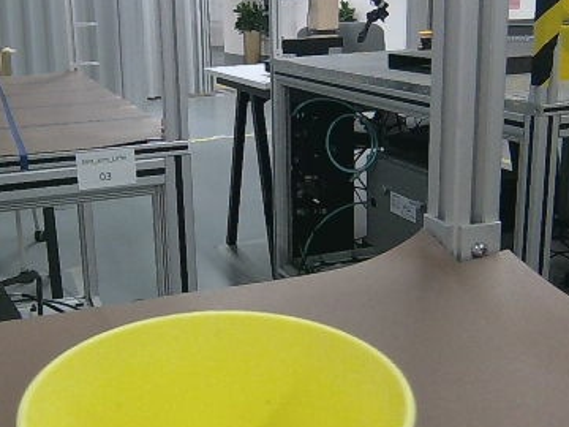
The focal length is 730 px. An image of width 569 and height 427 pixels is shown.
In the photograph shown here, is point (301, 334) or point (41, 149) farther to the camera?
point (41, 149)

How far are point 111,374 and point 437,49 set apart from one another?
31.0 cm

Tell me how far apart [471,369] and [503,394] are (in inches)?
0.85

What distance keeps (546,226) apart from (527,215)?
0.04m

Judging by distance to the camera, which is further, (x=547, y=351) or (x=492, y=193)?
(x=492, y=193)

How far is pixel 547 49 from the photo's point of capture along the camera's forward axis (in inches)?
49.17

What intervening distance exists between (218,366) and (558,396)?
181 mm

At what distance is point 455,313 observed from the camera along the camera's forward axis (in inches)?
15.35

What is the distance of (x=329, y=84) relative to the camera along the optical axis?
1.96 m

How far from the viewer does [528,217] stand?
1.34 meters

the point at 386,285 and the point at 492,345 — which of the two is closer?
the point at 492,345

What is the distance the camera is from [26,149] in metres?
0.97

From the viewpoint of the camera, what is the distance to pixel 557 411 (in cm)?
30.9

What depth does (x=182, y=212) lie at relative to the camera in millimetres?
1042

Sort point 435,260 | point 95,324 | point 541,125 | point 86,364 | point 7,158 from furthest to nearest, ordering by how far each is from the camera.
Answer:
point 541,125 > point 7,158 > point 435,260 > point 95,324 > point 86,364

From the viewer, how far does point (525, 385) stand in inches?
12.92

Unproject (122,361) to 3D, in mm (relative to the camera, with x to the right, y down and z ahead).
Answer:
(-41, 38, 186)

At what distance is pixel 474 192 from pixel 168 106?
63.6 cm

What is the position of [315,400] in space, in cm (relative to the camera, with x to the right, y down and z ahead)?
(0.7, 4.7, 18.9)

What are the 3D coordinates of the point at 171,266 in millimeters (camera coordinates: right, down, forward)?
(-164, 77, 1058)

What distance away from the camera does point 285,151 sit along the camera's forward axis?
2374mm

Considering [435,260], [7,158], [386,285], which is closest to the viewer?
[386,285]

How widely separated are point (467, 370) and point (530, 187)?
3.427 feet
